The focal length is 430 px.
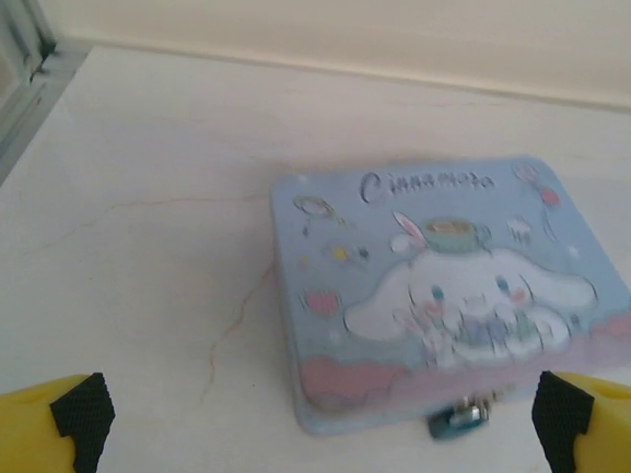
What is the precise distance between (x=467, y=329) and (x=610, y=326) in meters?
0.072

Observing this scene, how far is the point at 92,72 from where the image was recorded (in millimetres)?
390

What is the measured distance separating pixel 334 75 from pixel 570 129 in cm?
22.9

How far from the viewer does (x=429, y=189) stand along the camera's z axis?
242 millimetres

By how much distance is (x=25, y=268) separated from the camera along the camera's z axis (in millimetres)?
278

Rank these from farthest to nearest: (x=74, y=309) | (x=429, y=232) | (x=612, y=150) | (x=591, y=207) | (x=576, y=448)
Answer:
1. (x=612, y=150)
2. (x=591, y=207)
3. (x=74, y=309)
4. (x=429, y=232)
5. (x=576, y=448)

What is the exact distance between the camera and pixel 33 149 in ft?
1.097

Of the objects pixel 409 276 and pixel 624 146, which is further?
pixel 624 146

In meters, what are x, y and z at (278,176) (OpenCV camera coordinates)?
(-0.029, -0.047, 0.339)

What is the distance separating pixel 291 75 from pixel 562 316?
31.5cm

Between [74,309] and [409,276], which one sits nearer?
[409,276]

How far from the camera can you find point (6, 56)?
39.8cm

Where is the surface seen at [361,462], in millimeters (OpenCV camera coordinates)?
(25, 122, 230)

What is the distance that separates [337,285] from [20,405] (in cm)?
14.3

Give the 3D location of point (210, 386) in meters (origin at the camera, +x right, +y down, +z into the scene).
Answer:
(-0.060, 0.086, 0.246)

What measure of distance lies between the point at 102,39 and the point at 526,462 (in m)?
0.505

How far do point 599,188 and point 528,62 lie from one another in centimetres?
14.6

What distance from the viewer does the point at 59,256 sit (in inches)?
11.21

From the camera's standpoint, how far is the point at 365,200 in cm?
23.4

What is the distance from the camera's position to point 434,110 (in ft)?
1.309

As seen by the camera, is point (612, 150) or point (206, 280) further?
point (612, 150)

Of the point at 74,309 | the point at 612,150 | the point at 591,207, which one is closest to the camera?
the point at 74,309

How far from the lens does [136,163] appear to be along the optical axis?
0.335m
